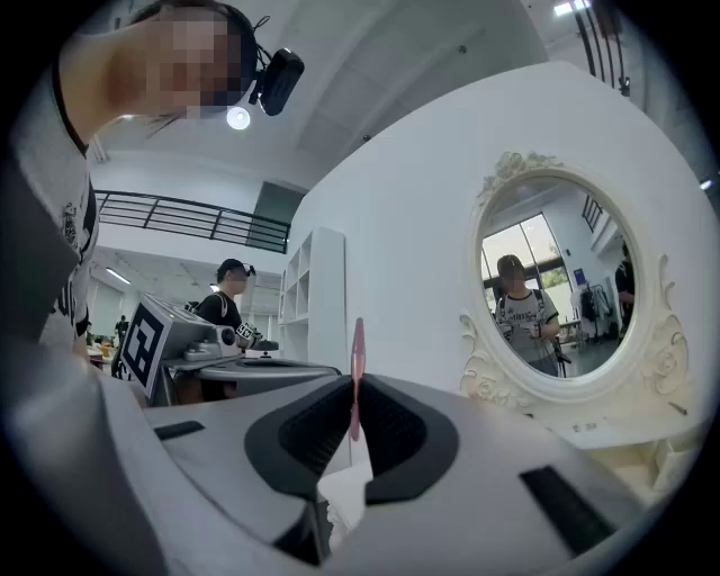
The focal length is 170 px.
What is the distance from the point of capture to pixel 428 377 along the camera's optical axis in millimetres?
553

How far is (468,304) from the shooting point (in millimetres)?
461

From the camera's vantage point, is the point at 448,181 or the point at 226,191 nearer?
the point at 448,181

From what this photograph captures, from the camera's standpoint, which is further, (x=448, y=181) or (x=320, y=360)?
(x=320, y=360)

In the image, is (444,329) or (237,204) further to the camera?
(237,204)

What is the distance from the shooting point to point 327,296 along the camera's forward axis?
3.447 ft

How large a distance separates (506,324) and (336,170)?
2.146 m

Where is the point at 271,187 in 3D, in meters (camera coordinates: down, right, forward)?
(-2.567, -2.293, 3.774)

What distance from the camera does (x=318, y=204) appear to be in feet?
6.717

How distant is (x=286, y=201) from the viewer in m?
3.895

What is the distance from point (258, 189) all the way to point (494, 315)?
5007 millimetres

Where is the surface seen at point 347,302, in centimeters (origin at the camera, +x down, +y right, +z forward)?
(10.7, -8.2, 109.4)

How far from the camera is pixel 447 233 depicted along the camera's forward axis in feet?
1.891

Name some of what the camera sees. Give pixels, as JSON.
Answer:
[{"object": "pencil", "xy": [356, 366]}]

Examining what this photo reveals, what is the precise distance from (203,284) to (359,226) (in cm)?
396.2

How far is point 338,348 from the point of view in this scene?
3.266 feet

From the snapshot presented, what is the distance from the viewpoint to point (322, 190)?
6.798 ft

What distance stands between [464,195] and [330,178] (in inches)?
74.76
